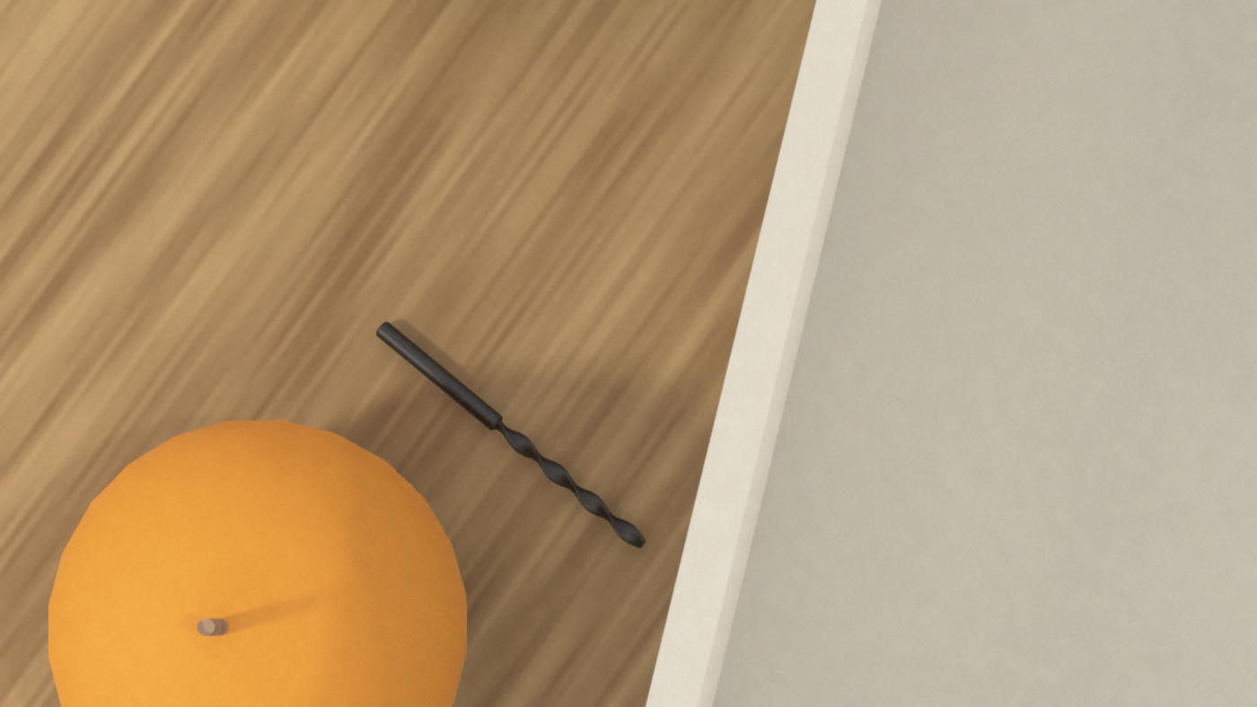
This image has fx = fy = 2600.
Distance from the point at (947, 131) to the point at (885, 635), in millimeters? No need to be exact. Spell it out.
eighty-six millimetres
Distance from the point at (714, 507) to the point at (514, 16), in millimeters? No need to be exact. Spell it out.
one hundred ninety-seven millimetres
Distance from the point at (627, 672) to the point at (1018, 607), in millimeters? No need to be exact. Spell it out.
sixty-six millimetres
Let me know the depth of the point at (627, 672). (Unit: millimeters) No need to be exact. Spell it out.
four hundred thirty-eight millimetres
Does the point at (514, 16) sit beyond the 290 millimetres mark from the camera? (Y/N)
Y
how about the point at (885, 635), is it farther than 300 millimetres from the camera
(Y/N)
Y
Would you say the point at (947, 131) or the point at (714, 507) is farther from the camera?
the point at (947, 131)
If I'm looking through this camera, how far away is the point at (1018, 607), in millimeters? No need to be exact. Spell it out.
four hundred thirty-three millimetres
